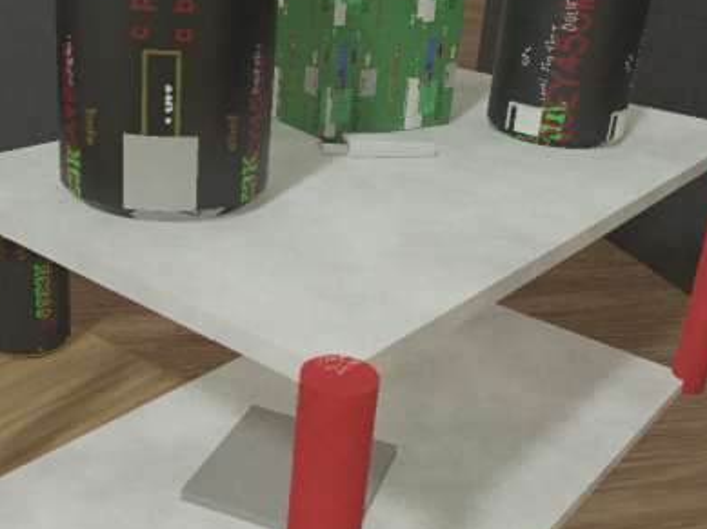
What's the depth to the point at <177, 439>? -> 47.8 centimetres.
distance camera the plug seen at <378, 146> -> 41.6 centimetres.
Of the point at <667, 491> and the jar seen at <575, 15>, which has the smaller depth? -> The jar seen at <575, 15>.
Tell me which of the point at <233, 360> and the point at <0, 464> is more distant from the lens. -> The point at <233, 360>.
